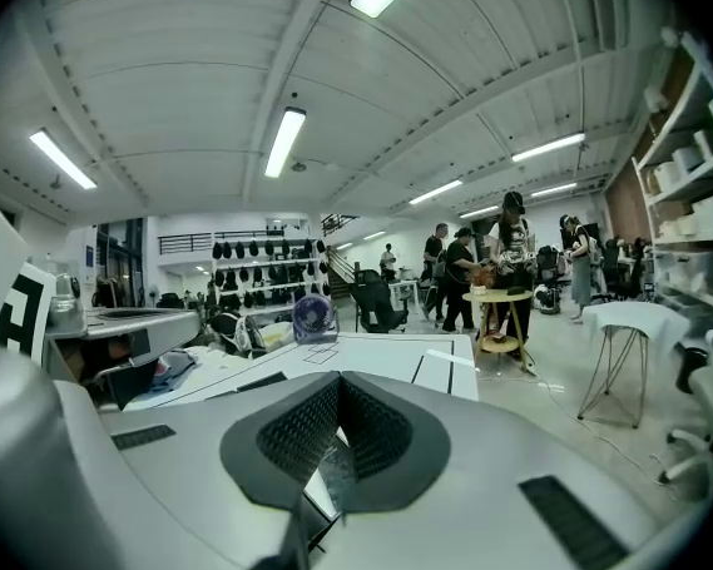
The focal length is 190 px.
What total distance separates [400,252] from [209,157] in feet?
14.404

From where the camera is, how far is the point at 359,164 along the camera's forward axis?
2.824 metres

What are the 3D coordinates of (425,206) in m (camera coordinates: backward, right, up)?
(-4.520, 1.786, 2.009)

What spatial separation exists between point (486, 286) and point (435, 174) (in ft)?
9.561

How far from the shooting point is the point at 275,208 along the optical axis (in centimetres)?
341.6

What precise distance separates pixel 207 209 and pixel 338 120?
108.74 inches

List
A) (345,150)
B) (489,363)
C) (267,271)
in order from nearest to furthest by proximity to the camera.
(489,363) → (345,150) → (267,271)

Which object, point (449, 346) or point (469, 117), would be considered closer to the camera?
point (449, 346)

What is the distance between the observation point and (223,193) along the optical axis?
279.7 centimetres

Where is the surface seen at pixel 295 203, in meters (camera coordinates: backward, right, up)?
(-3.621, -1.268, 1.693)

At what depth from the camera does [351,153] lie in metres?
2.487

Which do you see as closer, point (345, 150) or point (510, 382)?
point (510, 382)

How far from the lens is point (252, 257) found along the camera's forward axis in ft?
9.173

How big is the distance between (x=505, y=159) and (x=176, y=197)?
6137 millimetres

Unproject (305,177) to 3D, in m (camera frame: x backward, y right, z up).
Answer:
(-2.938, -0.880, 1.872)

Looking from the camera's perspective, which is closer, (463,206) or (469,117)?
(469,117)

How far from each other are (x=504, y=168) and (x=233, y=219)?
23.855ft

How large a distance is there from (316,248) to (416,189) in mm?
2700

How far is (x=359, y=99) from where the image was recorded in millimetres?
1513

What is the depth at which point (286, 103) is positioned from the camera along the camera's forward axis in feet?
4.559

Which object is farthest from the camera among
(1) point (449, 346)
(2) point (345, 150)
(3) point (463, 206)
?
(3) point (463, 206)

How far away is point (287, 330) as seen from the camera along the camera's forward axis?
2760mm

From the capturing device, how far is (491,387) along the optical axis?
1303mm
